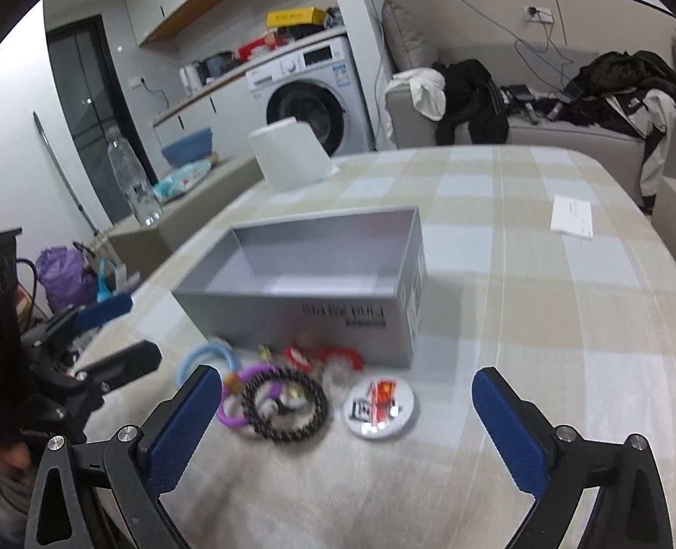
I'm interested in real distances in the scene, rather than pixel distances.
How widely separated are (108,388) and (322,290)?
0.192 metres

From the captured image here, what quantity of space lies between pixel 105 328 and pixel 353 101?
4.461ft

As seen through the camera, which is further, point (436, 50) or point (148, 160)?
point (148, 160)

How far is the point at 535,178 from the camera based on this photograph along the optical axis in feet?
1.102

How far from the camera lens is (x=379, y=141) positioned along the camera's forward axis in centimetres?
136.6

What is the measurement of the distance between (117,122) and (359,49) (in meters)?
1.824

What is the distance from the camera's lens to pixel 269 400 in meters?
0.165

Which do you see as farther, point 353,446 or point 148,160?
point 148,160

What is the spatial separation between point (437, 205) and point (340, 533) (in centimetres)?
33.4

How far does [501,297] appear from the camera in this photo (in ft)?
0.664

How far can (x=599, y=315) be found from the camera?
0.156m

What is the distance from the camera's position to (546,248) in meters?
0.228

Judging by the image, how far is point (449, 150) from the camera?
0.494m

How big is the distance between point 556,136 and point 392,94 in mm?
656

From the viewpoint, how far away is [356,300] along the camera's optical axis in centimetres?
15.3

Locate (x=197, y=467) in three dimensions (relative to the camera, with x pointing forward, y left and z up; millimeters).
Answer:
(153, 95, -127)

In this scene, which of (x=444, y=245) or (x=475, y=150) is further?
(x=475, y=150)

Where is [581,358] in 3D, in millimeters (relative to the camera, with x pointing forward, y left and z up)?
(140, -155, -53)

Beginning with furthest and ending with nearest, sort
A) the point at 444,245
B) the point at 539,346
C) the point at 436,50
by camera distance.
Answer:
the point at 436,50, the point at 444,245, the point at 539,346

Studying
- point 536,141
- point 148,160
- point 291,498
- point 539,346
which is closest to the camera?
point 291,498

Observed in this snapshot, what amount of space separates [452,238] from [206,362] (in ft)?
0.836

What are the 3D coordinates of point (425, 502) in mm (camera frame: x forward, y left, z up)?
(112, -42, -112)

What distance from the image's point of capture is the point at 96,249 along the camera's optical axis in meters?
0.867
